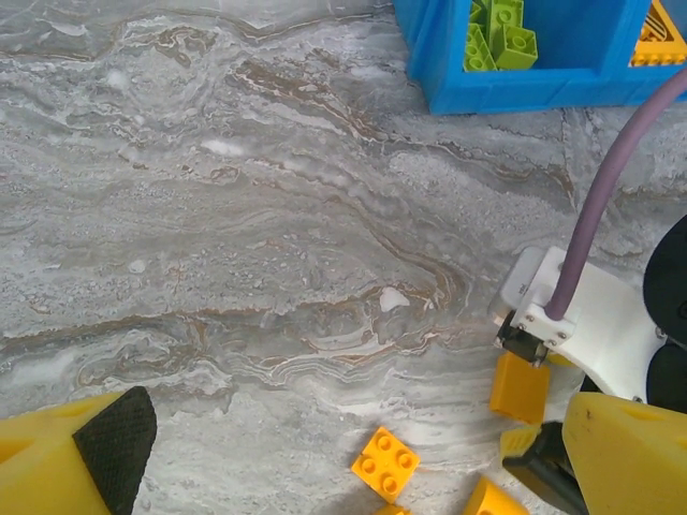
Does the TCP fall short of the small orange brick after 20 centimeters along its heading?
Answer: No
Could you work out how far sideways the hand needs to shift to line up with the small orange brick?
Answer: 1.9 centimeters right
